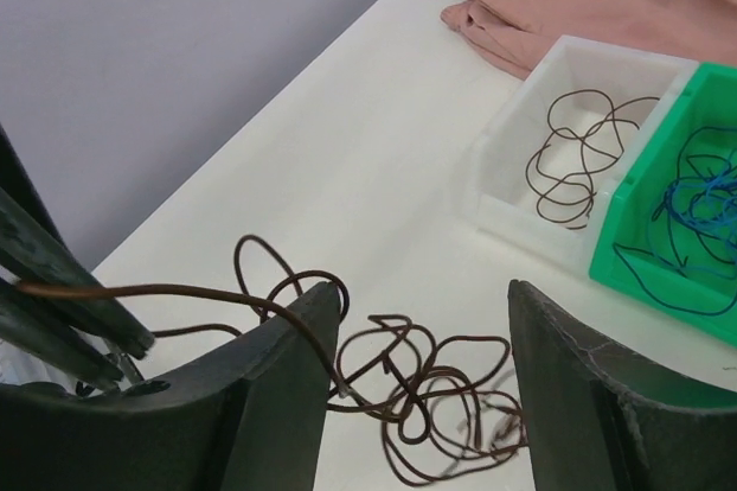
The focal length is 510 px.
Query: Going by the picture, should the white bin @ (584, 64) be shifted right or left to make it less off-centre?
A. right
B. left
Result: B. left
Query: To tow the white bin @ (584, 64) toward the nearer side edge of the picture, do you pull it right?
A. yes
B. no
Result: A. yes
